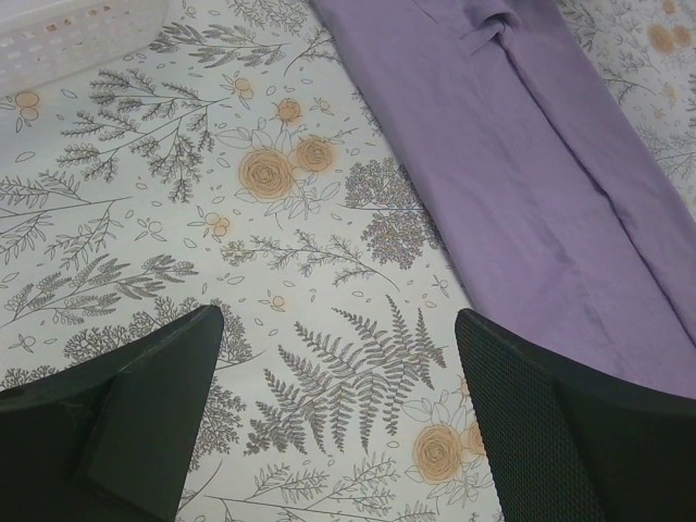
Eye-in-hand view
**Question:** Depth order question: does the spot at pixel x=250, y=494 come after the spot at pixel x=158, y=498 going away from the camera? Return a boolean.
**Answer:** true

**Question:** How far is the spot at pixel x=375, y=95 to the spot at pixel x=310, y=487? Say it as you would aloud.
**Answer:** eleven inches

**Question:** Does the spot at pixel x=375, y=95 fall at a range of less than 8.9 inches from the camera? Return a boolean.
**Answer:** false

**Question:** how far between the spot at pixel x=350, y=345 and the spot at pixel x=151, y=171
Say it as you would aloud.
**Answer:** seven inches

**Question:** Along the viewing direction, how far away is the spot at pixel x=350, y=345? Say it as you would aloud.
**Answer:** twelve inches

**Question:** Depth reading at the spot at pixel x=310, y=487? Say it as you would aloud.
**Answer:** eleven inches

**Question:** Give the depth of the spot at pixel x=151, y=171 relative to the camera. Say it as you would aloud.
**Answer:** eleven inches

